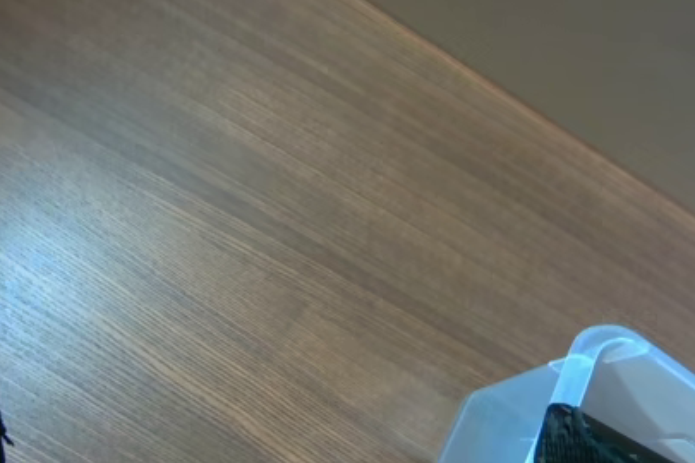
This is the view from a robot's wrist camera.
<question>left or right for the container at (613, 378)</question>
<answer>right</answer>
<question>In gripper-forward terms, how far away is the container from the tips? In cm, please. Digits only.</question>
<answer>17.1</answer>
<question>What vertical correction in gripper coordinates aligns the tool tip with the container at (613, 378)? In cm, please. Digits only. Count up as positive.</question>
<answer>-13.5</answer>
